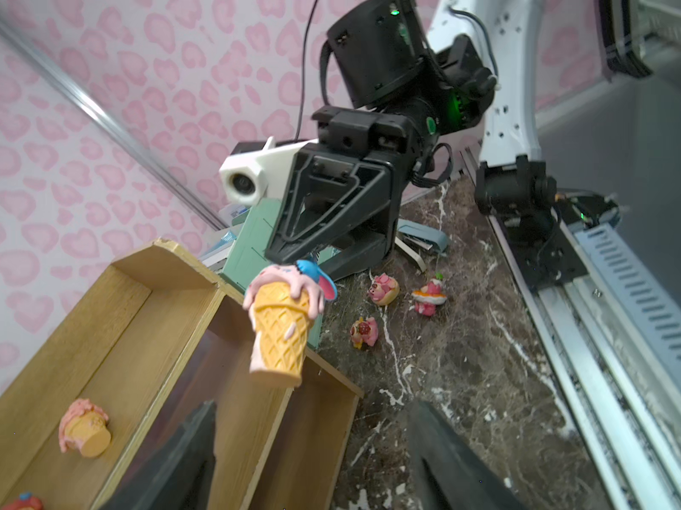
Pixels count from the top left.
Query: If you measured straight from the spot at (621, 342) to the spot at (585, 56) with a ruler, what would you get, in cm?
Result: 53.3 centimeters
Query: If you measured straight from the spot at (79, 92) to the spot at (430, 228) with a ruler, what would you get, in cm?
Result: 90.9 centimeters
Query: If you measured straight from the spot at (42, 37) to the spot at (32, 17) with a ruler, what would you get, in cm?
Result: 3.4 centimeters
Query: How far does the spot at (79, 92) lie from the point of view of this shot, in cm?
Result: 65.5 centimeters
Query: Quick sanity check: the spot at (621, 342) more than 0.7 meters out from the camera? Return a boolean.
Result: false
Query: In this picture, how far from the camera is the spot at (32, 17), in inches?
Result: 22.3 inches
